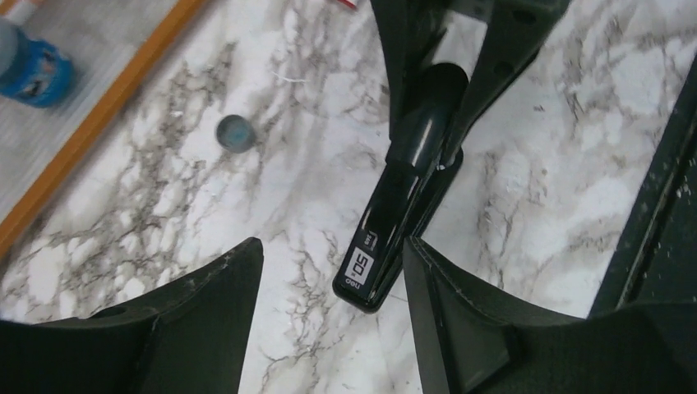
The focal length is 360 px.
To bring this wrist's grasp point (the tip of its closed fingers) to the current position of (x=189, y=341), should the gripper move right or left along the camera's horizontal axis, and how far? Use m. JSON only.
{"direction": "left", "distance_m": 0.028}

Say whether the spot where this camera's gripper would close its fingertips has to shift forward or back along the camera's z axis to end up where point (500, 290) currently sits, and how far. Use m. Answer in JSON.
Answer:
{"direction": "back", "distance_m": 0.059}

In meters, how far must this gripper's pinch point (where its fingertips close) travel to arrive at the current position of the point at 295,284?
0.171

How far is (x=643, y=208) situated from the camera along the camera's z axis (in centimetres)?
27.4

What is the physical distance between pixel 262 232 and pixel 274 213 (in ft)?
0.066

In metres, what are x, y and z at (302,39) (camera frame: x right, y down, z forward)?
(-0.047, -0.152, 0.334)

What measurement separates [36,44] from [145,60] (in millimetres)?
91

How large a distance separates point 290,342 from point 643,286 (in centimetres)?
28.2

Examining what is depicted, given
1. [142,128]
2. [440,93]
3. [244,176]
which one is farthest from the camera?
[142,128]

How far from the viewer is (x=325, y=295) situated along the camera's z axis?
30.1 cm

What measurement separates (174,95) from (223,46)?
0.068 meters

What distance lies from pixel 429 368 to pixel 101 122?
1.193 ft

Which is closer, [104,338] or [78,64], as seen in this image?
[104,338]

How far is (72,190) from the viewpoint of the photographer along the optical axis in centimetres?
35.0

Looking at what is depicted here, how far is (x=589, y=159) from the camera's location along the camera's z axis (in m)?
0.284

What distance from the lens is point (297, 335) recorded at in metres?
0.300

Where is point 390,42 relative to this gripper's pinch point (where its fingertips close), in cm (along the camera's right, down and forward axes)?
(2.5, -9.1, 1.2)

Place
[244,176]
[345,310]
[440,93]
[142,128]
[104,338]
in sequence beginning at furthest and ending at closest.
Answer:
[142,128] → [244,176] → [345,310] → [440,93] → [104,338]

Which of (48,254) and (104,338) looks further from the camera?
(48,254)

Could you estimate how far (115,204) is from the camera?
341mm

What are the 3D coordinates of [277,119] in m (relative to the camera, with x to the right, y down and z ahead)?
(-0.069, -0.075, 0.328)

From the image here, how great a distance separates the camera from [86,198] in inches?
13.65

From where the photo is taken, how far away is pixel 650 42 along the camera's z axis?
289mm

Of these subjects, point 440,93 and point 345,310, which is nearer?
point 440,93

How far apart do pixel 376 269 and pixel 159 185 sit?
0.242m

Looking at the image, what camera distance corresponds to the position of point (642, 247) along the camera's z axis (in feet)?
0.889

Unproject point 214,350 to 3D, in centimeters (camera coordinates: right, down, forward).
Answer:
(-3.6, 3.9, 9.2)
